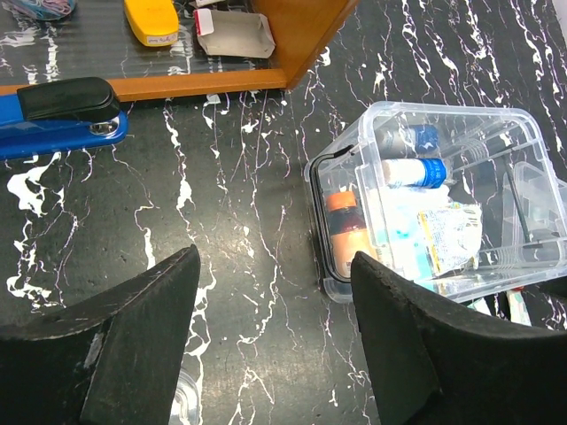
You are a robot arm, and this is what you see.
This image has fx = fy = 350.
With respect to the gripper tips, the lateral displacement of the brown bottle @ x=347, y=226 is 6.9cm right.
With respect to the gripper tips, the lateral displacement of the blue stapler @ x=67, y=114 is 15.6cm left.
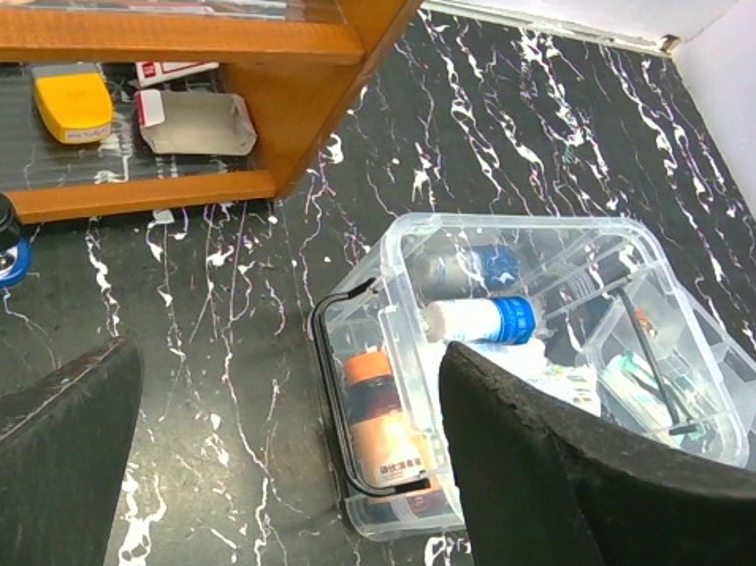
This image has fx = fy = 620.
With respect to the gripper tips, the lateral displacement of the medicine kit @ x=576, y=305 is 20.7cm right.
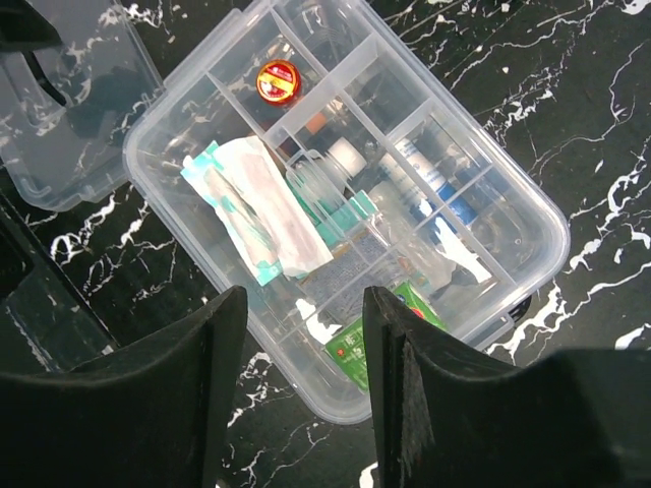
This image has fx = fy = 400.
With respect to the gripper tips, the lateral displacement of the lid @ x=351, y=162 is 3.0cm right.
